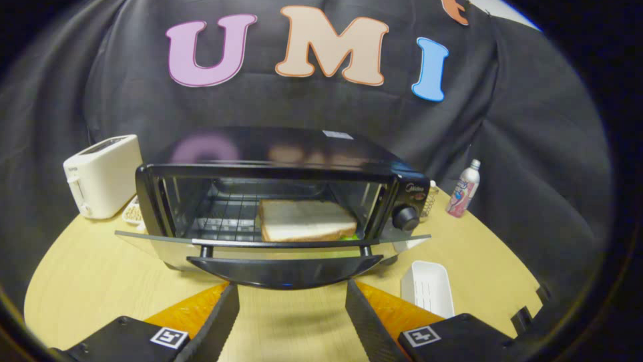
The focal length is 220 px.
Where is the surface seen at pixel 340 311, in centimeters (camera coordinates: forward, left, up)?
(23.7, -3.0, -19.3)

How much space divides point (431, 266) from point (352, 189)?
18.4 cm

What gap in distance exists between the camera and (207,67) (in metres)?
0.490

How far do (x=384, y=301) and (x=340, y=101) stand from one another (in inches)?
25.08

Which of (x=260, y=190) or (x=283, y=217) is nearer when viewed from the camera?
(x=283, y=217)

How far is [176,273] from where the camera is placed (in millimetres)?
240

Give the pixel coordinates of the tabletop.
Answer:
[86,283]

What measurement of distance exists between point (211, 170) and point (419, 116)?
0.756m

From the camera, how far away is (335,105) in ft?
2.086

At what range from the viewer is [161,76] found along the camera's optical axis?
1.519 ft

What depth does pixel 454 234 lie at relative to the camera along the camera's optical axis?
443 millimetres

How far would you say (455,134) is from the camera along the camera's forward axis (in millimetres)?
785

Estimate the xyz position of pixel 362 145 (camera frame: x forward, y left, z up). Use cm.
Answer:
(31.4, -6.1, 5.9)

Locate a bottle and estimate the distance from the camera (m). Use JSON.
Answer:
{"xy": [463, 190], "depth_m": 0.502}

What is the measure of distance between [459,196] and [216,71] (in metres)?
0.784

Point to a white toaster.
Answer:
(101,175)

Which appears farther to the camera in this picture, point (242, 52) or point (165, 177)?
point (242, 52)

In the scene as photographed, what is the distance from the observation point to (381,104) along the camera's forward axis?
0.668 m

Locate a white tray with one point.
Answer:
[428, 287]

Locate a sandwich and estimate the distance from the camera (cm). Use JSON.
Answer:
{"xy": [306, 220], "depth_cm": 24.6}

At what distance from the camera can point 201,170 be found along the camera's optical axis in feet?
0.551

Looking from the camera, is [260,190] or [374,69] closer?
[260,190]

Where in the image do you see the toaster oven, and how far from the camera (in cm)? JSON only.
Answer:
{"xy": [276, 152], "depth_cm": 22.3}
